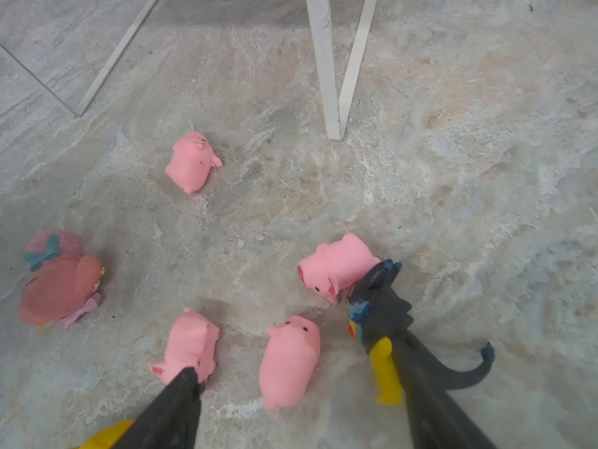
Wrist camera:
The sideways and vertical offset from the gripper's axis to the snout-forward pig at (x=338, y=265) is 18 mm to the right and 22 mm down.
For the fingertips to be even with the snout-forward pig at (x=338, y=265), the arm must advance 88 mm.
